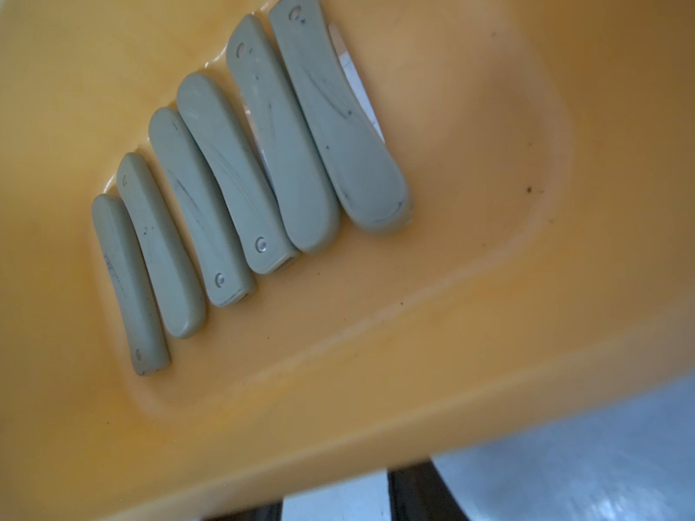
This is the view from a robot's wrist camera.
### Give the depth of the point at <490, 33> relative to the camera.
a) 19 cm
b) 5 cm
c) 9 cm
c) 9 cm

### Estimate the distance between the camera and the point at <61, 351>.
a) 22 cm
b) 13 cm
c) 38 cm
b) 13 cm

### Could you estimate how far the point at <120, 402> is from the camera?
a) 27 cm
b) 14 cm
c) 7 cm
b) 14 cm

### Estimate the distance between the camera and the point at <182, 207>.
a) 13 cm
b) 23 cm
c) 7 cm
a) 13 cm

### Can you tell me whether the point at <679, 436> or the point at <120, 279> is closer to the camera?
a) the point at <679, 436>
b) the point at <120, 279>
a) the point at <679, 436>

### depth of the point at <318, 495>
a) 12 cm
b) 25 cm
a) 12 cm

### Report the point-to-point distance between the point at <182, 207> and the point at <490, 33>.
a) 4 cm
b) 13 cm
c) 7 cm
b) 13 cm

